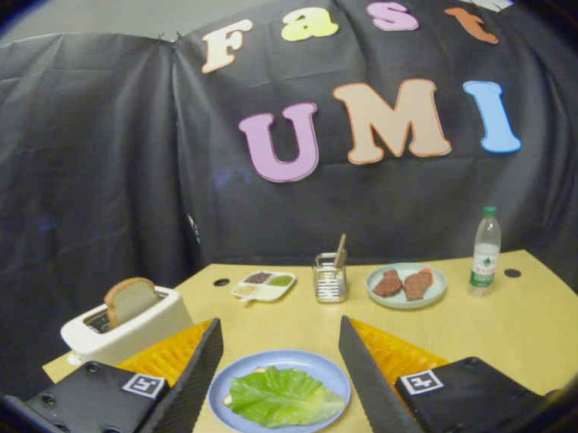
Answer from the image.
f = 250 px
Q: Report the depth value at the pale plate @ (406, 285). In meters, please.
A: 0.538
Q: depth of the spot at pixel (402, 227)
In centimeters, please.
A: 80.1
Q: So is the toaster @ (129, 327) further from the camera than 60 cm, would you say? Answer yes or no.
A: No.
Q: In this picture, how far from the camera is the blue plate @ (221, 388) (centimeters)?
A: 27.5
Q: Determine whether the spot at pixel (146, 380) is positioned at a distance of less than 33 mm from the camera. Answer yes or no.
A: No.
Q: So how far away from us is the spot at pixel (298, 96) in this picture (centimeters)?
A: 83.6
